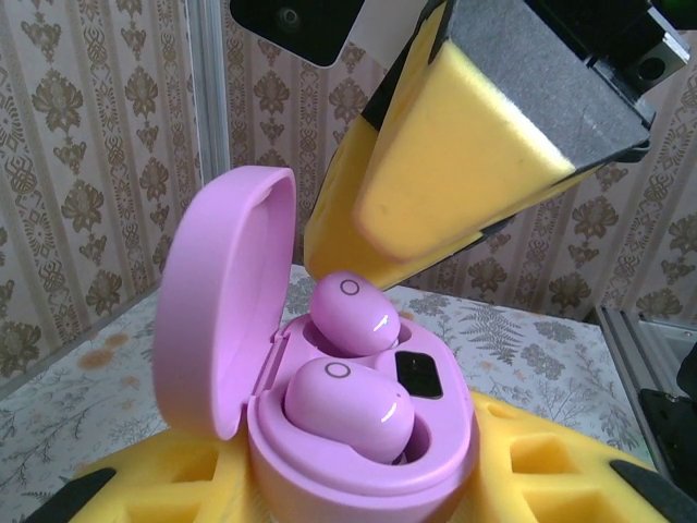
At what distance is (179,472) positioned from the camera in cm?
6.4

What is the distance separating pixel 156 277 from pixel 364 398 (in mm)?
756

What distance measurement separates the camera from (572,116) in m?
0.084

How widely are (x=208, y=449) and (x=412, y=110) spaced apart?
0.068 m

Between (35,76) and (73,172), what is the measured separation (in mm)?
117

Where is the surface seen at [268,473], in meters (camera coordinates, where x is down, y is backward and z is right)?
(0.030, -0.060, -0.012)

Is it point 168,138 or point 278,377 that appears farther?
point 168,138

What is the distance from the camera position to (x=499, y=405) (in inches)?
3.10

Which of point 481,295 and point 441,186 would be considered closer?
point 441,186

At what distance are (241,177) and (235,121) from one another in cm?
78.7

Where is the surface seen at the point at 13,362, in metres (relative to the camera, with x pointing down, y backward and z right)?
(0.123, -0.518, -0.418)

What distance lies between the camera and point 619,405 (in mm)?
524

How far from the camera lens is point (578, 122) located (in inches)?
3.31

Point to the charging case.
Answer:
(223, 316)

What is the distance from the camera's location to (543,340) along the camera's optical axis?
637 mm

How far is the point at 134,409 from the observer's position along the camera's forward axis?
1.548 feet

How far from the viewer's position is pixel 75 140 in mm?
545

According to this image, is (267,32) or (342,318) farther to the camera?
(267,32)
